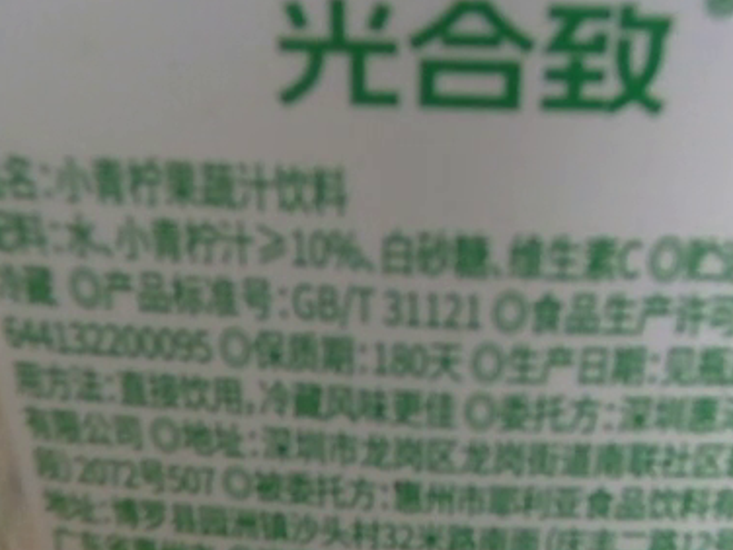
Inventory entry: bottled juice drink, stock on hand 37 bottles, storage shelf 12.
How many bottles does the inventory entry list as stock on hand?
37 bottles

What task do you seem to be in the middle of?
Viewing a product label up close.

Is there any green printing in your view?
Yes, there is.

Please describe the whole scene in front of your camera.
A pale surface fills the view, covered in green Chinese text. Three large characters stand at the top, with many lines of smaller print below giving product details such as ingredients and shelf life. The image is somewhat blurry, and the text runs off the edges.

Would you say the label at column 443, row 332 sits under 3.2 inches away from the camera?
Yes

Estimate depth: the spot at column 240, row 445.
2 inches

Please report the distance between the lens and the spot at column 16, row 69.
2 inches

